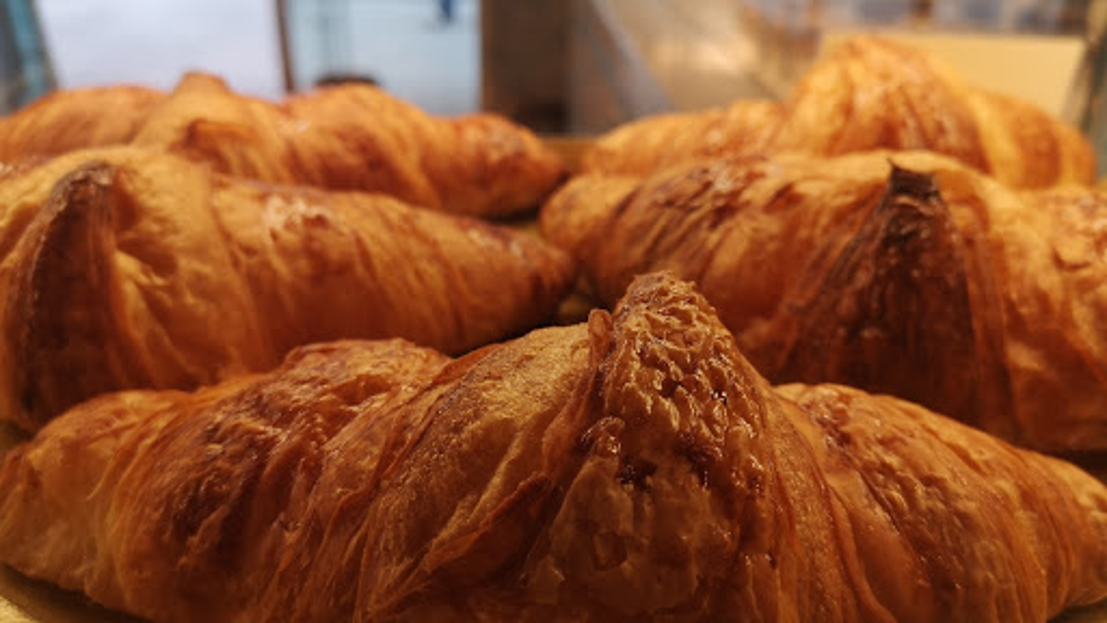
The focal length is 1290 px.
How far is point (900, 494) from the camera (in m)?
0.24
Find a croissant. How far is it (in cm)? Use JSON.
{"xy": [863, 120], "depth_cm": 36.4}
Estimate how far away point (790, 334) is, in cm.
29.9
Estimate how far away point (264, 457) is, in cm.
24.7
